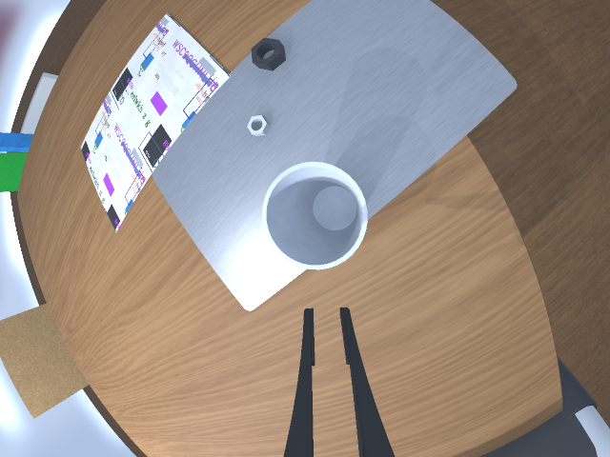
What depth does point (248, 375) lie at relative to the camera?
312mm

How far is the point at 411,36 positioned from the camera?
20.2cm

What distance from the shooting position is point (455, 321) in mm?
232

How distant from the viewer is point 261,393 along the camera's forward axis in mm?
312

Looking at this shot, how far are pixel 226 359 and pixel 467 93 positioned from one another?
1.394ft

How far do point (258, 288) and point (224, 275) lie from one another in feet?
0.149

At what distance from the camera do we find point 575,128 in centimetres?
67.9

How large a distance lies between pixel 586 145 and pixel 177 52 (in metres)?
1.543

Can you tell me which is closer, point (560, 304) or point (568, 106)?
point (568, 106)

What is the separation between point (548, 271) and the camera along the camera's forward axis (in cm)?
81.1

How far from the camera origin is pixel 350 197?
0.240m

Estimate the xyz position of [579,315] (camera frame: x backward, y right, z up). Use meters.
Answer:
(-0.758, 1.405, -0.446)

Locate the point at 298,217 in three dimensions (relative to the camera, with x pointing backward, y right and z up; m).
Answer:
(-0.219, -0.005, 0.009)

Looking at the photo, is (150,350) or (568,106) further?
(568,106)

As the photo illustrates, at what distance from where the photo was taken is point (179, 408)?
14.91 inches

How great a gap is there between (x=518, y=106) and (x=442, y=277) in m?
1.093

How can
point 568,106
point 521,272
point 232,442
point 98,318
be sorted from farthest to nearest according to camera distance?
point 568,106 → point 98,318 → point 232,442 → point 521,272
